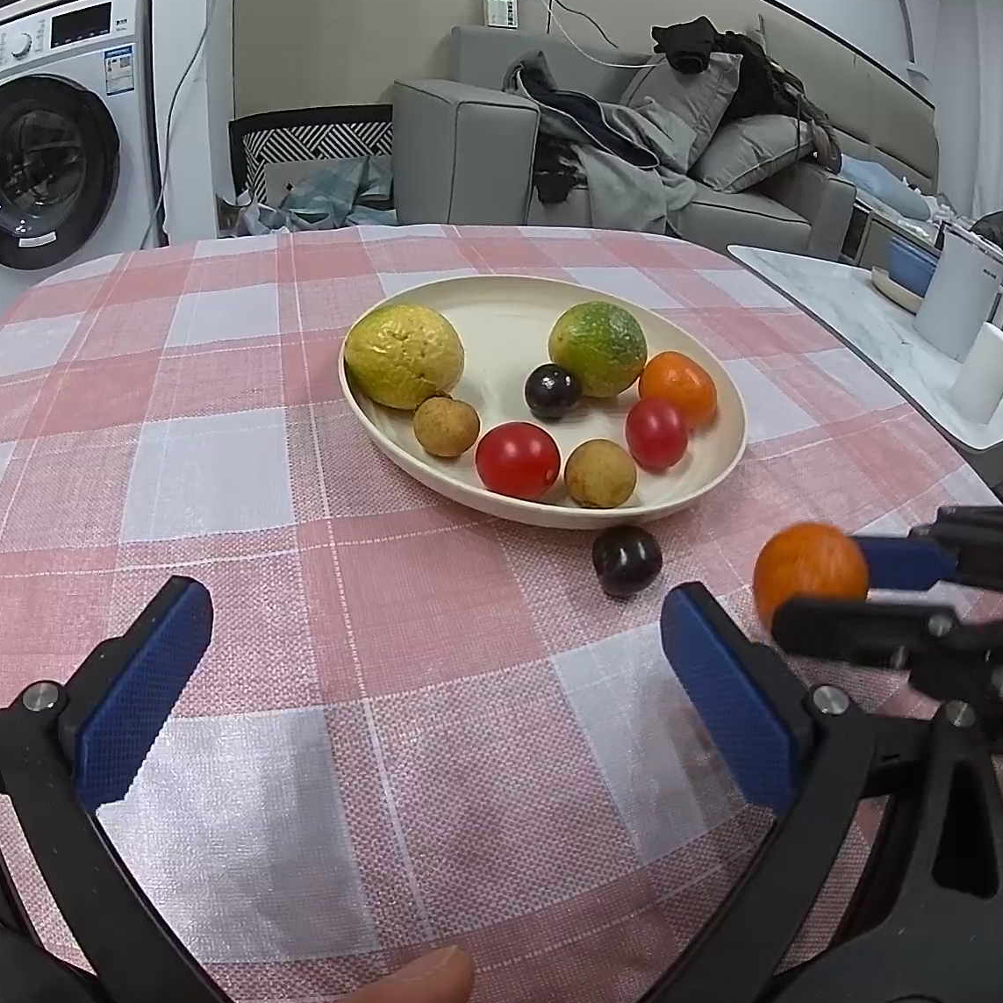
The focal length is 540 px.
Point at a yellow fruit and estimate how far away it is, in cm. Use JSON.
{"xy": [404, 352], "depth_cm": 21.9}
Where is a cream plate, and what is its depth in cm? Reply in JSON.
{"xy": [501, 317], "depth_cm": 31.8}
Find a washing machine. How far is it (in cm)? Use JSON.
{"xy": [43, 103], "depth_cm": 79.1}
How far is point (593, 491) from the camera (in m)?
0.192
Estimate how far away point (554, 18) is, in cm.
139.1
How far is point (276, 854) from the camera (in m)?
0.103
